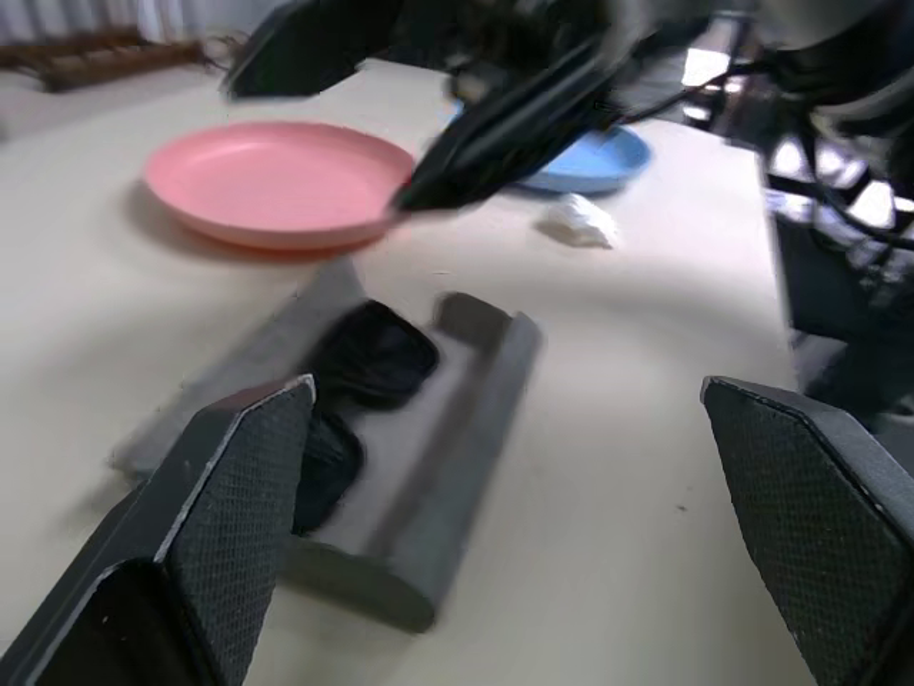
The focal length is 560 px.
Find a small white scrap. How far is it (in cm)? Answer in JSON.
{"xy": [579, 219], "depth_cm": 40.8}
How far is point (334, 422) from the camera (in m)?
0.22
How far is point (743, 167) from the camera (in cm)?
60.9
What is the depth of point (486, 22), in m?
0.18
